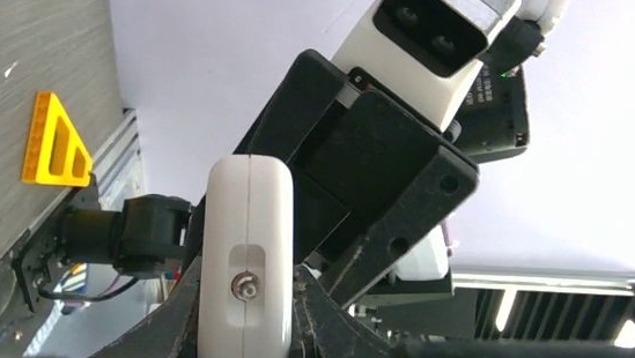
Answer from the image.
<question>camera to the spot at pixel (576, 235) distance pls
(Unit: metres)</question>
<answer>Approximately 0.935 m.</answer>
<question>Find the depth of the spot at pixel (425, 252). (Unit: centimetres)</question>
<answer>The camera is 49.9 cm from the spot at pixel (425, 252).</answer>
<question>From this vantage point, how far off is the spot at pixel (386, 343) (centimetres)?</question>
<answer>About 8.2 cm.</answer>
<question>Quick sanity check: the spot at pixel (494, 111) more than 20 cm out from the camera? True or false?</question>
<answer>True</answer>
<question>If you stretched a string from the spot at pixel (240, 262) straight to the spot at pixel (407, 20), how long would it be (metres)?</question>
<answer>Around 0.146 m.</answer>
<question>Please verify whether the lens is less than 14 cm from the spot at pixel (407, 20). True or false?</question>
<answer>False</answer>
